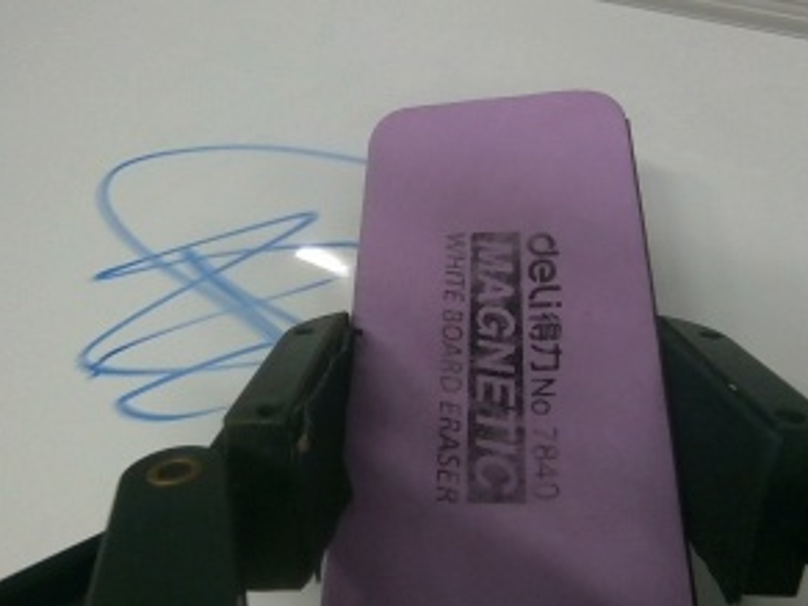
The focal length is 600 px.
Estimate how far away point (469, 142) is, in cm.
10.1
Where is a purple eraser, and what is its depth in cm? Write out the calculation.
Position in the image: (507, 560)
Edge pixels: (355, 377), (659, 377)
Span in the image = 659 − 355 = 304 px
Real span ≈ 4.3 cm
Depth = focal length × real span / span in the image = 600 × 4.3 / 304 = 8.5 cm
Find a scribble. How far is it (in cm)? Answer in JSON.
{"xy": [200, 267], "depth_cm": 15.1}
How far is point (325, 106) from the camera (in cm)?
16.8
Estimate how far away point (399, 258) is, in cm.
9.5
